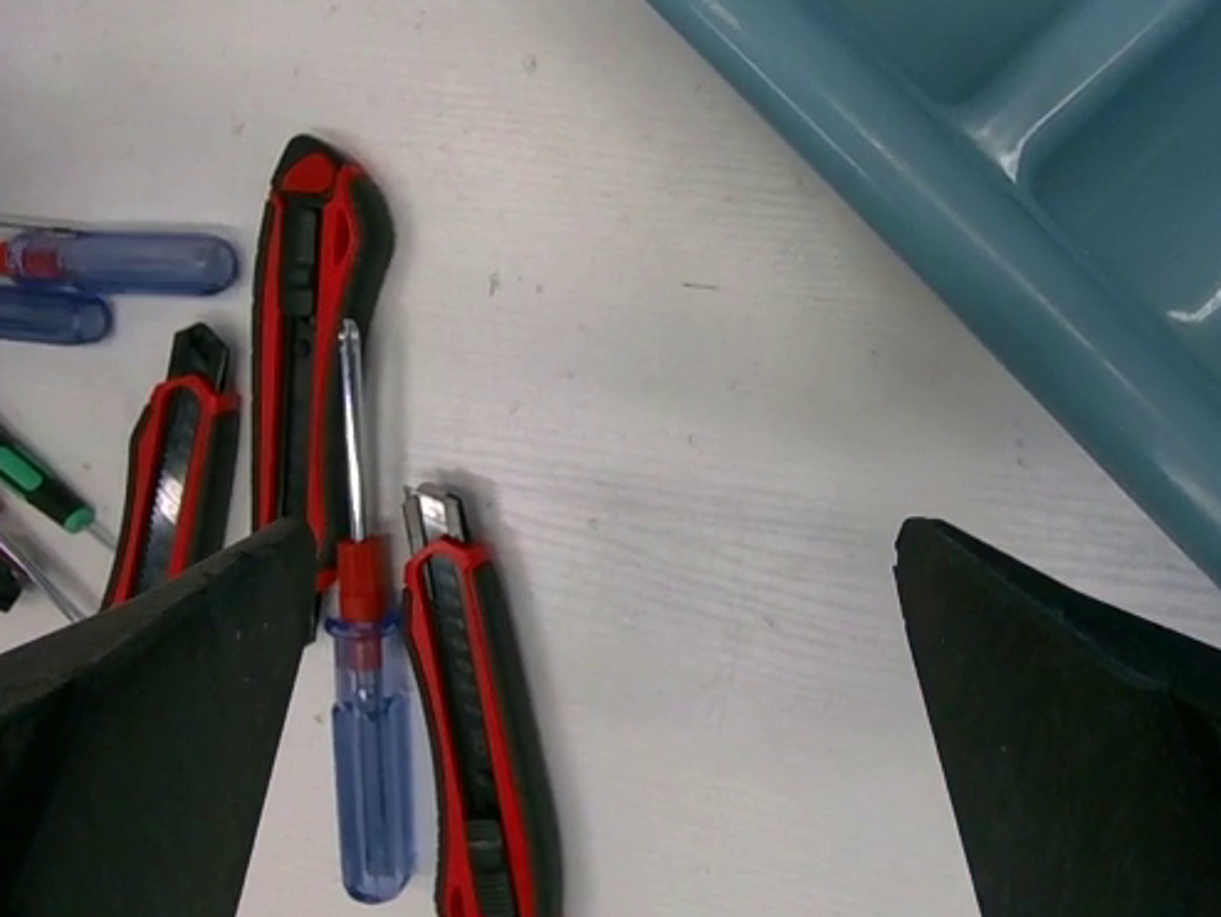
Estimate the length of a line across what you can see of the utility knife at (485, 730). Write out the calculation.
Actual size ~ 3.4 cm
Edge pixels: (427, 737), (538, 725)
Size in pixels = sqrt((538 - 427)**2 + (737 - 725)**2) = 112 px
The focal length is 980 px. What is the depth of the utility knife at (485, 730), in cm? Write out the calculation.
Depth = focal length * actual size / size in pixels = 980 * 3.4 / 112 = 29.8 cm
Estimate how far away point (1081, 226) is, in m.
0.23
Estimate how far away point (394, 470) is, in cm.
30.6
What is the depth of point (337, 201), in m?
0.28
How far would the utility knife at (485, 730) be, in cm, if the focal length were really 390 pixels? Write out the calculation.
Depth = focal length * actual size / size in pixels = 390 * 3.4 / 112 = 11.8 cm
